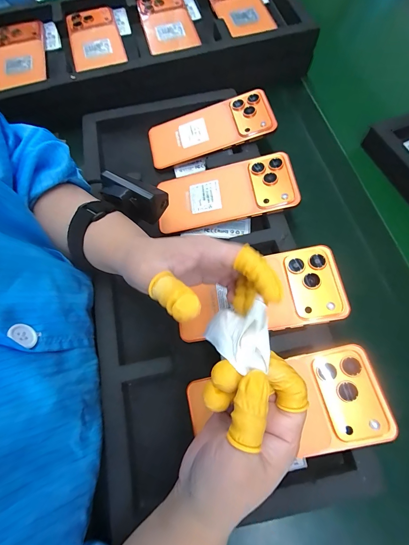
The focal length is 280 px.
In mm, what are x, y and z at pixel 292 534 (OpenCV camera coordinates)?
(72, 216, 231)

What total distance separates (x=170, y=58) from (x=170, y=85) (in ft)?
0.103

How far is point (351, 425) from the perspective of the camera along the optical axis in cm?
23.1

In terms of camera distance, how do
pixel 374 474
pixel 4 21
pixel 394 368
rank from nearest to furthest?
1. pixel 374 474
2. pixel 394 368
3. pixel 4 21

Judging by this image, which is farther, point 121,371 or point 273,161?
point 273,161

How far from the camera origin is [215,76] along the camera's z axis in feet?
1.320

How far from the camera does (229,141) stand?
0.360 meters

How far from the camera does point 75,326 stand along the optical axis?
243 mm

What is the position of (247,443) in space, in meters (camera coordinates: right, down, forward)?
(0.023, 0.090, 0.148)

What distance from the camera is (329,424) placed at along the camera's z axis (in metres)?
0.235

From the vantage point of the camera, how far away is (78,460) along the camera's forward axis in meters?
0.197

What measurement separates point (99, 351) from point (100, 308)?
43mm

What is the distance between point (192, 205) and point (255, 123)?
0.450 ft

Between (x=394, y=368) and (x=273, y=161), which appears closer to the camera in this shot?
(x=394, y=368)

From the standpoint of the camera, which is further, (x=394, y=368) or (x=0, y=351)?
(x=394, y=368)

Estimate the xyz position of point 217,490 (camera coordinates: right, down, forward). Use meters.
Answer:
(0.007, 0.118, 0.151)

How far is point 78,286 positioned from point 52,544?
0.176m

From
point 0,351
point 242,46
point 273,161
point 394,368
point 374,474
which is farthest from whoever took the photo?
point 242,46

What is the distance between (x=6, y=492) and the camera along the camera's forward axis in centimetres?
15.5

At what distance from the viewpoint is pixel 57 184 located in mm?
275

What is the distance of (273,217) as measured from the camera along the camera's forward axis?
1.062 ft

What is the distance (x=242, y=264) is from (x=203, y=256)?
2.8 cm

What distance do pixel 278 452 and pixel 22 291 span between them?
0.678 feet
